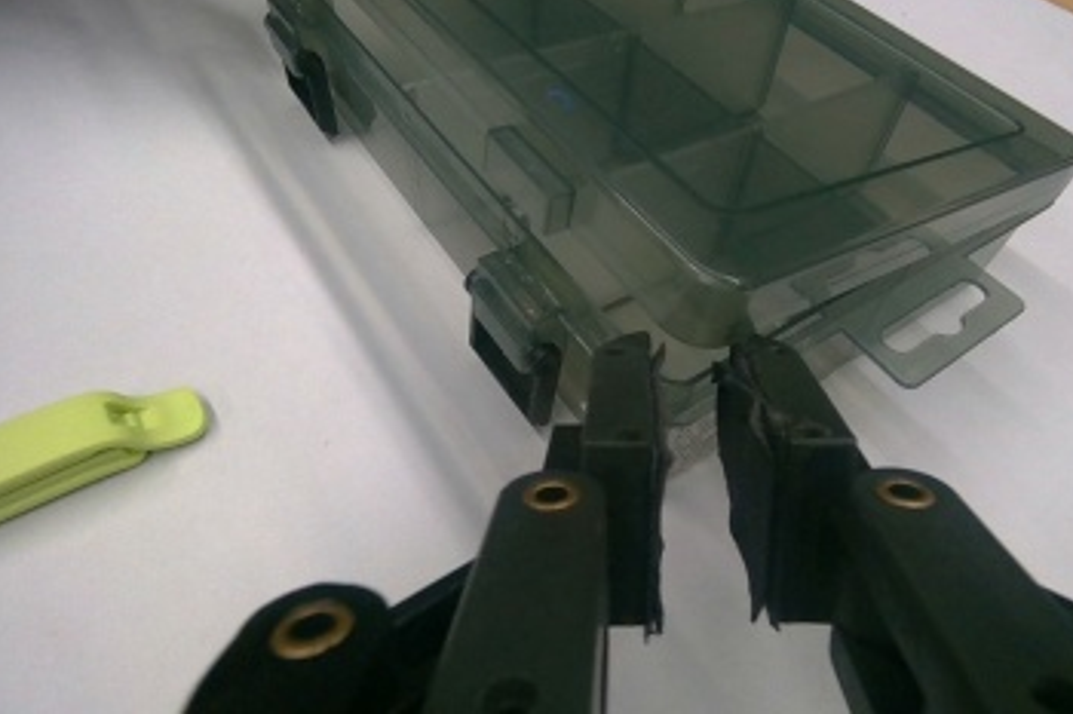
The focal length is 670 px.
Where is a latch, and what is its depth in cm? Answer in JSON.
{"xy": [516, 357], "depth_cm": 11.3}
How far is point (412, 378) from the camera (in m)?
0.150
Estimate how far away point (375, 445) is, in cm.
13.9
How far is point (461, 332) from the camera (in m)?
0.160
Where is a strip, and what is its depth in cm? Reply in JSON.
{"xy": [75, 445], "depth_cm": 11.8}
